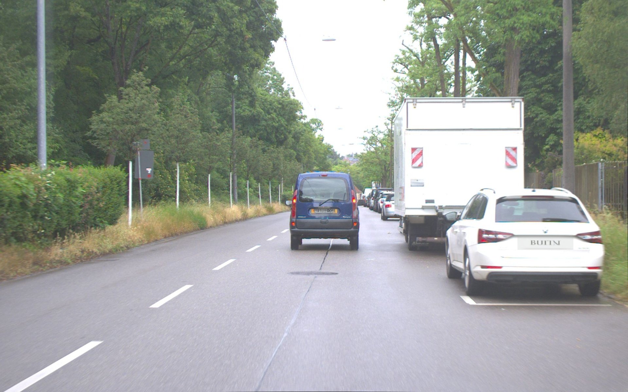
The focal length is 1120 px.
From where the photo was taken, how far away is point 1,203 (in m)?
19.1

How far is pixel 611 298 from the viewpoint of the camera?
49.6ft

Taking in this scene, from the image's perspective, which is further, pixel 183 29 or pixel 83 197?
pixel 183 29

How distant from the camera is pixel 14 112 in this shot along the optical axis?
4243cm

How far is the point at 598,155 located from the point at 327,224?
18.8 meters

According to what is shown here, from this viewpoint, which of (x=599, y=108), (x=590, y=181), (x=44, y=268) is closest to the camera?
(x=44, y=268)

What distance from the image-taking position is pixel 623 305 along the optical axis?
13.9m

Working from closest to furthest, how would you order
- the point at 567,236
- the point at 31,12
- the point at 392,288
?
the point at 567,236
the point at 392,288
the point at 31,12

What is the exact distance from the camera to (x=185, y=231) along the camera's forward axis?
3620cm

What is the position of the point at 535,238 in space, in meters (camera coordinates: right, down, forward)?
(2.85, 0.59, 14.27)

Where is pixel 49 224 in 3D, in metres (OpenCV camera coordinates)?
(-5.20, 0.65, 22.24)

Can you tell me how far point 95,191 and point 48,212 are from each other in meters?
3.21

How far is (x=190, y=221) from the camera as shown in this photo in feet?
124

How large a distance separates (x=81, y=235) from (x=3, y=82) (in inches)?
818

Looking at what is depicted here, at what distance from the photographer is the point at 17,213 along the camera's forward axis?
20.4 m

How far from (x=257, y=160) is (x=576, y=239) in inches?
2171

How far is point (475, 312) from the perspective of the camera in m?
13.5

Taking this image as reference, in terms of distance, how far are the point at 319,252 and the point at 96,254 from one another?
4924mm

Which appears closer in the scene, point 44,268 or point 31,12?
point 44,268

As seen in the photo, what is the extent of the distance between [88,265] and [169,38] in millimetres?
38321

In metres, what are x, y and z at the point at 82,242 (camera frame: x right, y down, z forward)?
(-4.99, 1.10, 24.41)

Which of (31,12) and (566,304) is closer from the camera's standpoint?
(566,304)

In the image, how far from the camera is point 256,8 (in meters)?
56.2
